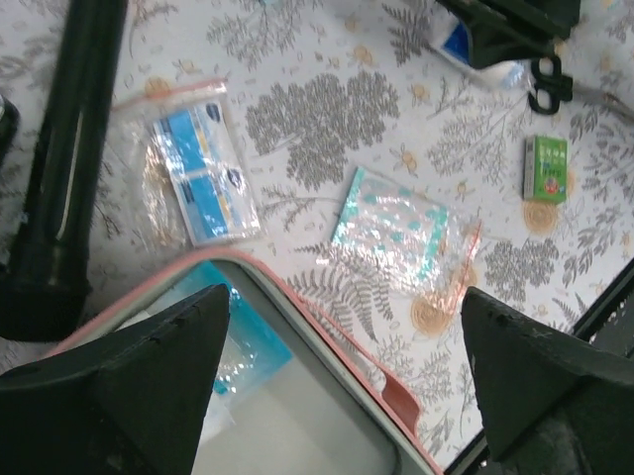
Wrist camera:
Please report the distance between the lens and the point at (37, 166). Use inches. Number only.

10.6

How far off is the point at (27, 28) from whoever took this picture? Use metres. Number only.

0.302

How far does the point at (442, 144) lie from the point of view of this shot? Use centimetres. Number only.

37.1

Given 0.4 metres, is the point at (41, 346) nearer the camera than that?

yes

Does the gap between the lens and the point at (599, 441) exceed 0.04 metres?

yes

